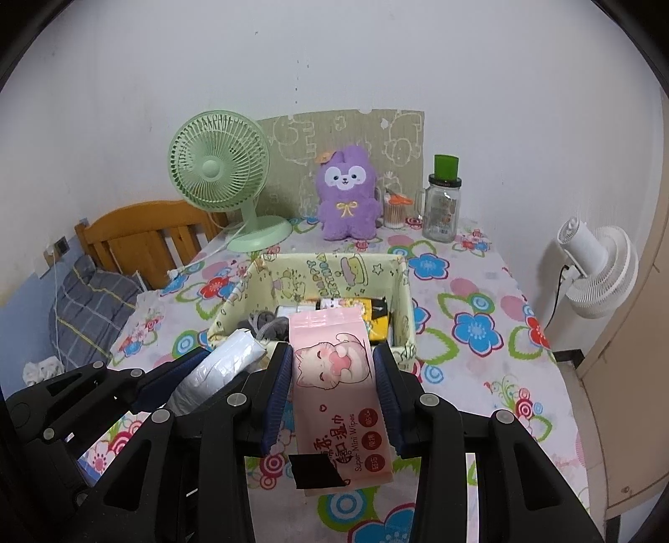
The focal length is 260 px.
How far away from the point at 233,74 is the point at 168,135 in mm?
273

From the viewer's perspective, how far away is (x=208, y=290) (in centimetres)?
45.7

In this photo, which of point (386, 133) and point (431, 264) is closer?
point (431, 264)

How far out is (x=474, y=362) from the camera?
282 mm

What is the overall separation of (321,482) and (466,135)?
683 millimetres

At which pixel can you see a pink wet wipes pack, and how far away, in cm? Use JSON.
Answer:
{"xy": [339, 389], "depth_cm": 10.9}

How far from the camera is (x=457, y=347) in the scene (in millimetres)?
305

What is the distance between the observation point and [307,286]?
0.35 m

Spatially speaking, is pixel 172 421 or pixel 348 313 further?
pixel 348 313

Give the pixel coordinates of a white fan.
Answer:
(598, 267)

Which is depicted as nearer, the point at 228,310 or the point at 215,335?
the point at 215,335

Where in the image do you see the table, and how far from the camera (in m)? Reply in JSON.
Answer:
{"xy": [481, 334], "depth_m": 0.316}

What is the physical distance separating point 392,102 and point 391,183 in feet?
0.68

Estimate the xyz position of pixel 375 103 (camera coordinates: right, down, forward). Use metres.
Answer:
(0.099, -0.422, 0.480)

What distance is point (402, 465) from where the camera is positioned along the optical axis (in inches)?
7.85

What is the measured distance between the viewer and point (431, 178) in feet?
1.53

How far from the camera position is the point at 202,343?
0.34m

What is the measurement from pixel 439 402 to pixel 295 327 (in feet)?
0.26

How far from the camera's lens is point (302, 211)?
0.68 meters

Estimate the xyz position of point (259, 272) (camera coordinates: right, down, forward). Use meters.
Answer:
(-0.097, -0.018, 0.330)
